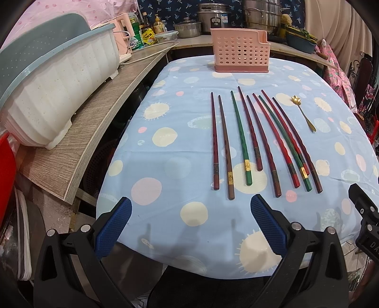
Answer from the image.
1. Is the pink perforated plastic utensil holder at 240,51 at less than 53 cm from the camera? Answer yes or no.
Yes.
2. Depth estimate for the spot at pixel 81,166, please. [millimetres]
~178 mm.
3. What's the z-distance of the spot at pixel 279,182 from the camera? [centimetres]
~18.0 cm.
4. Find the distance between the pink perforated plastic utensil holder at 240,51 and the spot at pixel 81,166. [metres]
~0.481 m.
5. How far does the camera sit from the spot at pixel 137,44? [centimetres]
~65.6 cm.
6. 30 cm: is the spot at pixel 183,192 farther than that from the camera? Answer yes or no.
No.
